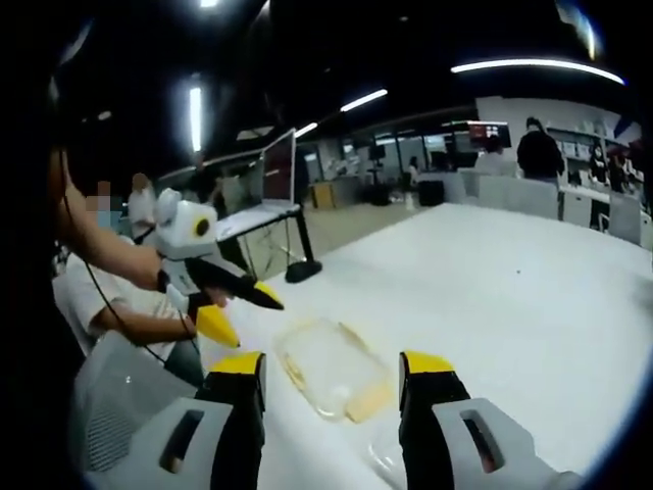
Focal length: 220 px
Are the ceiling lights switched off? No, the ceiling lights are on.
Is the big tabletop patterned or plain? The big tabletop is plain white.
Given the spot at [405, 258] and the container seen at [321, 358], return the one farther from the camera. the spot at [405, 258]
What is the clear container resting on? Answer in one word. Table
